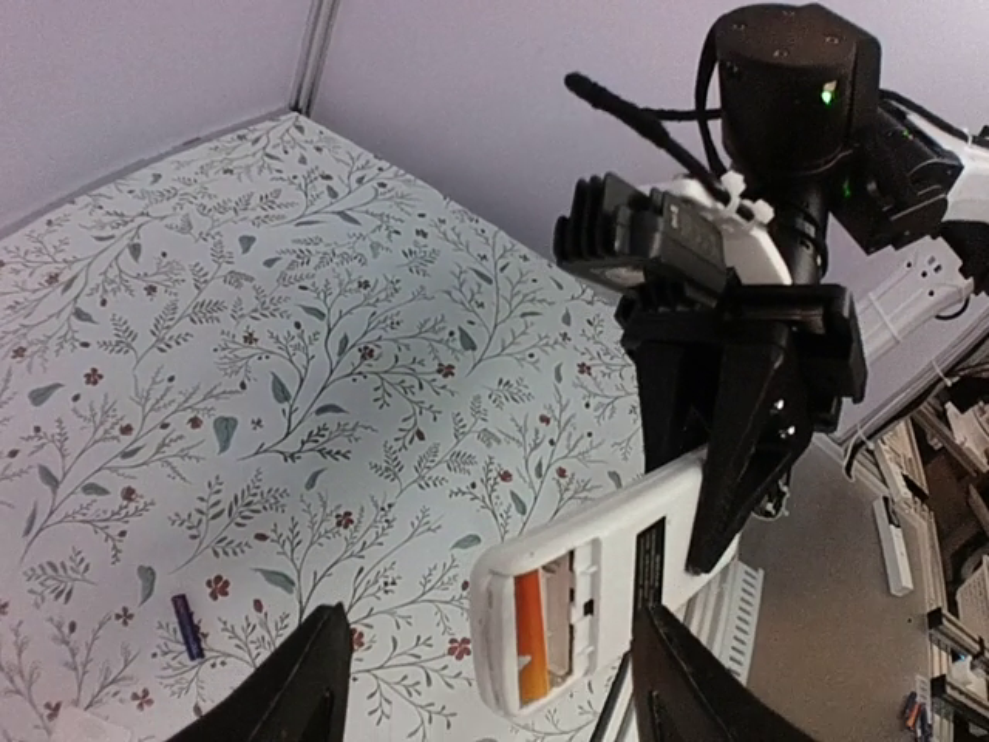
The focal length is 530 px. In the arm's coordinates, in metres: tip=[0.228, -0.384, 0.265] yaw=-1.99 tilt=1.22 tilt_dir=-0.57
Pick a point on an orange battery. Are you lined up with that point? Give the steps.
Orange battery: at (530, 633)
Where the gripper would land, going straight down: (332, 715)
Offset right in the picture: about 0.021 m
Offset up in the picture: about 0.008 m
Picture right, in the arm's axes = (cos(yaw), sin(yaw)) = (cos(-1.99), sin(-1.99)) = (-0.407, -0.913)
Picture up, in the arm's axes = (-sin(yaw), cos(yaw)) = (0.913, -0.407)
Move = offset right * picture right + offset up * picture up = 0.021 * (-0.407, -0.913) + 0.008 * (0.913, -0.407) = (-0.001, -0.022) m
New position = tip + move = (0.228, -0.384) + (-0.001, -0.022) = (0.227, -0.406) m
Length of the move = sqrt((-0.001)^2 + (-0.022)^2) = 0.022 m
Lined up (within 0.02 m)? 0.022 >= 0.02, so no
